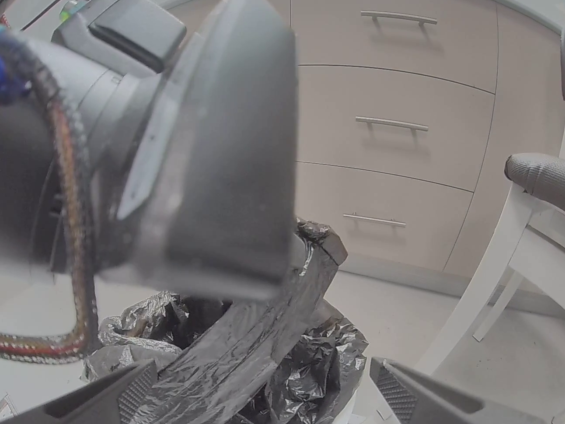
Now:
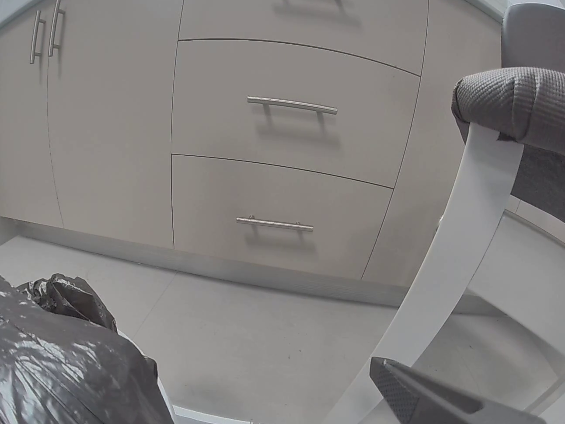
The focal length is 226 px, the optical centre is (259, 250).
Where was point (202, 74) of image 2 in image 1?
[315, 95]
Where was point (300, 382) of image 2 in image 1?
[388, 352]
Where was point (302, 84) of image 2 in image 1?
[398, 105]
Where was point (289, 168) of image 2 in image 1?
[388, 174]
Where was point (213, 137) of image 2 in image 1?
[325, 147]
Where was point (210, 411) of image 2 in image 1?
hidden
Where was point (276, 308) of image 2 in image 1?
[367, 292]
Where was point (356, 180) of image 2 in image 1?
[442, 185]
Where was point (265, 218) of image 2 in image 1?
[365, 215]
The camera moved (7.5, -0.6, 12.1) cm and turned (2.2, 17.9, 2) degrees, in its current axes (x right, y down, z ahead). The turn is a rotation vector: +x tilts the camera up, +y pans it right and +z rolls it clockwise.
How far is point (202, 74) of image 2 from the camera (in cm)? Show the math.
Match in image 1: (315, 95)
Lens distortion: too large to triangulate
Estimated depth ≈ 34.1 cm
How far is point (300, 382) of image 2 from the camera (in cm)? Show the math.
Match in image 1: (388, 352)
Lens distortion: too large to triangulate
Estimated depth ≈ 38.7 cm
